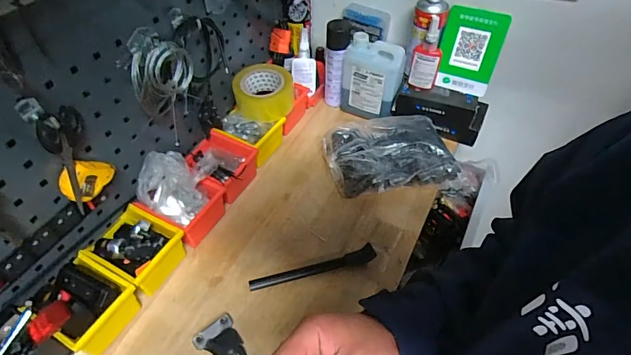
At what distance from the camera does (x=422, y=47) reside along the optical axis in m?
0.761

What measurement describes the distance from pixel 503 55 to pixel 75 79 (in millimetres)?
735

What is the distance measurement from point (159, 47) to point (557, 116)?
73.6 centimetres

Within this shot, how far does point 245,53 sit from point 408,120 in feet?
1.223

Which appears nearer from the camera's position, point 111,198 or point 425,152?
point 111,198

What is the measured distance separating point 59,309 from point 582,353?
582 millimetres

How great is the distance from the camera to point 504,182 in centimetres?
85.6

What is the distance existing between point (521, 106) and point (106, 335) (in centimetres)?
84.7

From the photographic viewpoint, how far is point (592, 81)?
28.35 inches

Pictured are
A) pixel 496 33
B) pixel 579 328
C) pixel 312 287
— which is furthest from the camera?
pixel 496 33

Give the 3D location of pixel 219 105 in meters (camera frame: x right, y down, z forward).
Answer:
(-0.205, -0.155, 0.841)

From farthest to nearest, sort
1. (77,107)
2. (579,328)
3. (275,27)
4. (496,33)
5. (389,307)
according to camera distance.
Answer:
1. (275,27)
2. (496,33)
3. (77,107)
4. (389,307)
5. (579,328)

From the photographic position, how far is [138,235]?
2.006 ft

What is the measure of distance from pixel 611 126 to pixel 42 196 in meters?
0.650

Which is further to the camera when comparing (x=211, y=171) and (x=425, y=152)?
(x=425, y=152)

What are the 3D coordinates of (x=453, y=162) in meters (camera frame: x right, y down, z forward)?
(0.266, -0.028, 0.753)

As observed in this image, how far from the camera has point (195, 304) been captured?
61.5 cm

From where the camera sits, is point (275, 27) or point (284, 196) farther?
point (275, 27)

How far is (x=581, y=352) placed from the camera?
21.8 centimetres

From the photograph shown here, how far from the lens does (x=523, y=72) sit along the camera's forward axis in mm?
766

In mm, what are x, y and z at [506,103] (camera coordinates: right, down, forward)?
(392, -152, 805)

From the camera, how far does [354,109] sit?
35.17 inches

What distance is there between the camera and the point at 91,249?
0.629m
